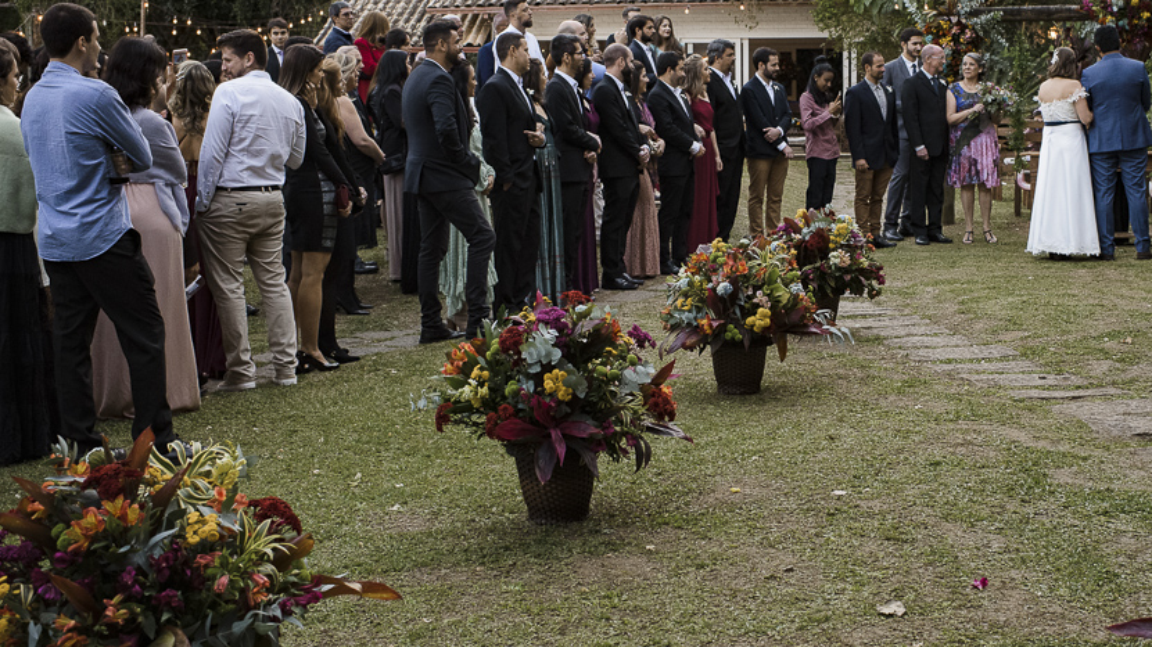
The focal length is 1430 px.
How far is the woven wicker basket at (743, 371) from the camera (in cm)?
760.9
